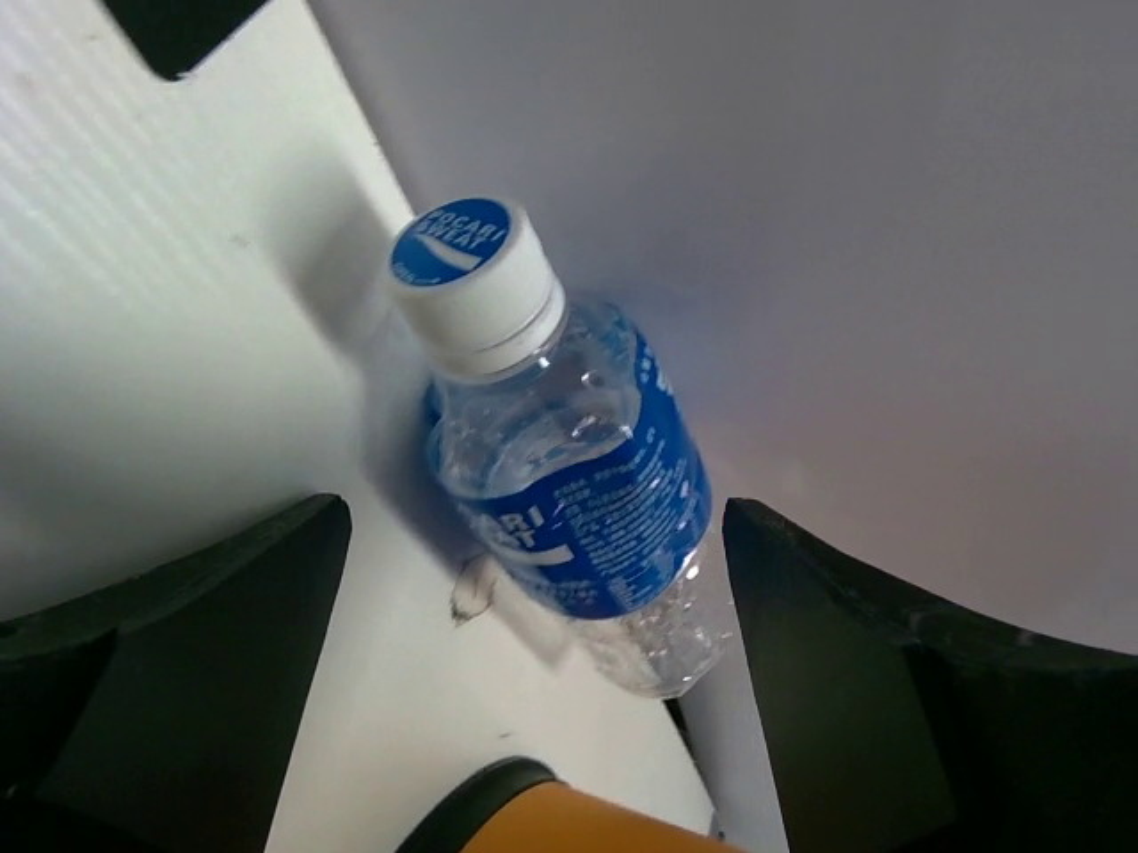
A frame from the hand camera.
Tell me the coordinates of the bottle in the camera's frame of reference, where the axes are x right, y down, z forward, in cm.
(0.2, 0.4, 14.8)
